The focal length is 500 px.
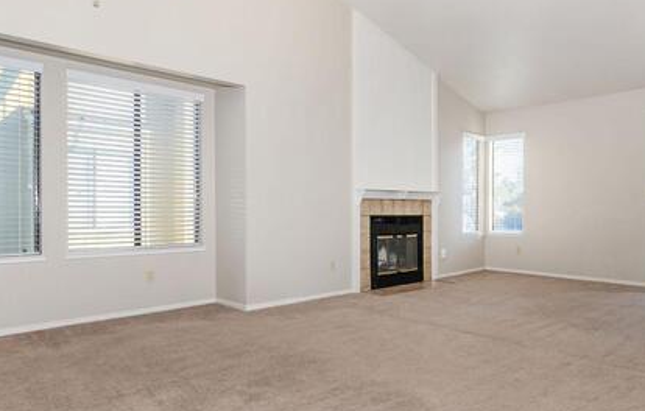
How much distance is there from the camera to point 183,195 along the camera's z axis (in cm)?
561

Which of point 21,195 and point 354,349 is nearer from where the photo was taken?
point 354,349

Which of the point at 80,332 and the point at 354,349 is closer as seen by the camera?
the point at 354,349

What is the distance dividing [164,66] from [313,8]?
1989 mm

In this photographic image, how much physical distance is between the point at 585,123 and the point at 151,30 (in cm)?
582

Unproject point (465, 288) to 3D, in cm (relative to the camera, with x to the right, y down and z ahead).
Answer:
(188, 110, 632)

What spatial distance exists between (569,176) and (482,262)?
2.05 meters

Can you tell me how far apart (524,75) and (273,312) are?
4.62 meters

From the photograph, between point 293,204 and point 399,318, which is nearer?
point 399,318

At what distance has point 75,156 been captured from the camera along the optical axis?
489cm

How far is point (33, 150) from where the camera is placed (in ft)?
15.4

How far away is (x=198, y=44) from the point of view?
5.02 meters

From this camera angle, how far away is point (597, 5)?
483 centimetres

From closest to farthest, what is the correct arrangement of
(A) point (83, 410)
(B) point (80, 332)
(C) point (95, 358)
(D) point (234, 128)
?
1. (A) point (83, 410)
2. (C) point (95, 358)
3. (B) point (80, 332)
4. (D) point (234, 128)

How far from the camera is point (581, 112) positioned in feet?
23.1

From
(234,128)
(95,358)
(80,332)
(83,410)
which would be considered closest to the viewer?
(83,410)

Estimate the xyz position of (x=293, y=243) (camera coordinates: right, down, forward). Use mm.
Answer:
(-302, 434, 5625)

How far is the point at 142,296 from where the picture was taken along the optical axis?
17.1 feet

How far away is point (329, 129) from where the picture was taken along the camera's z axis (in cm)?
599

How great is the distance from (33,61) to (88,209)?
134 centimetres

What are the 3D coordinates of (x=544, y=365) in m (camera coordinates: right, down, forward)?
(1.48, 1.06, 3.12)

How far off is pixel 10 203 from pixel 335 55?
367cm

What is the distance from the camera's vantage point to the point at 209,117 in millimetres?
5750
